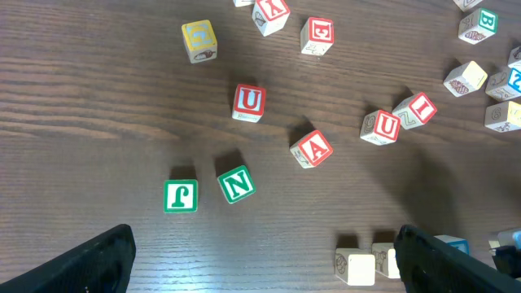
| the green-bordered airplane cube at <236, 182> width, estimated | 0.03 metres |
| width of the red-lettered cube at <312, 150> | 0.04 metres |
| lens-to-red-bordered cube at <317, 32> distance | 0.30 metres |
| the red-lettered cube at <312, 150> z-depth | 0.28 metres |
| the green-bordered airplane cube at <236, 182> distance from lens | 0.26 metres |
